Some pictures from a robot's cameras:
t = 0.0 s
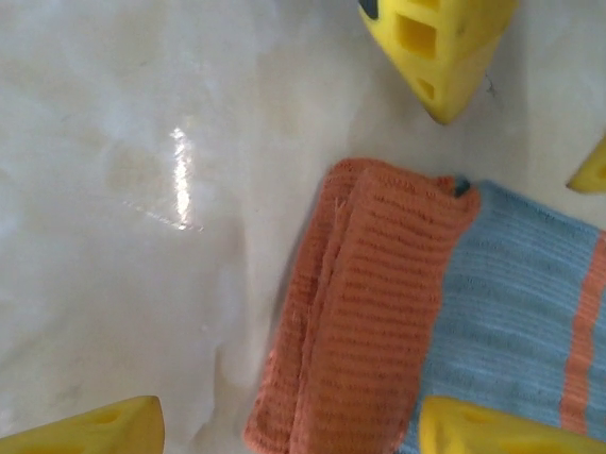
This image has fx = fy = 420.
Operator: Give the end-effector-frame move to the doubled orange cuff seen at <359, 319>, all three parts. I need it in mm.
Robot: Right 17 millimetres, up 14 millimetres, forward 18 millimetres
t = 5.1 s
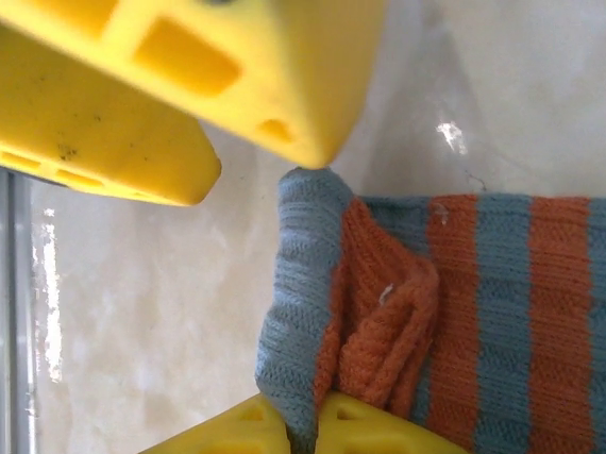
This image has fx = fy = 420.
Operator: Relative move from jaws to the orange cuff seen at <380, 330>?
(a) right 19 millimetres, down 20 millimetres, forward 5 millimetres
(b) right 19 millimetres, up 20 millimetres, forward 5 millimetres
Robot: b
